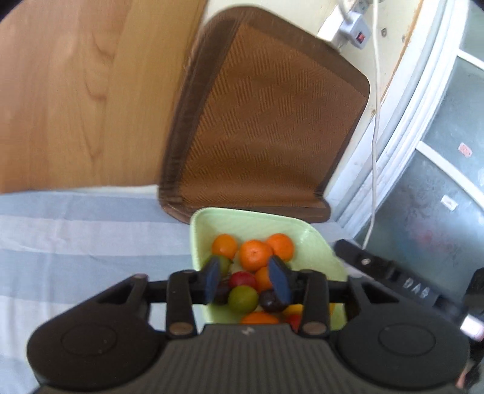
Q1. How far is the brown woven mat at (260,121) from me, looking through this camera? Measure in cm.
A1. 32 cm.

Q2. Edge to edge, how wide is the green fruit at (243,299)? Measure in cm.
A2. Looks like 3 cm.

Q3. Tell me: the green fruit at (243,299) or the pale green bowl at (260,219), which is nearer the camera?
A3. The green fruit is nearer.

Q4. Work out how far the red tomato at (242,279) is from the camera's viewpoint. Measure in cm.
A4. The depth is 21 cm.

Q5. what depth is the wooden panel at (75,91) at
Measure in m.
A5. I'd say 0.19 m.

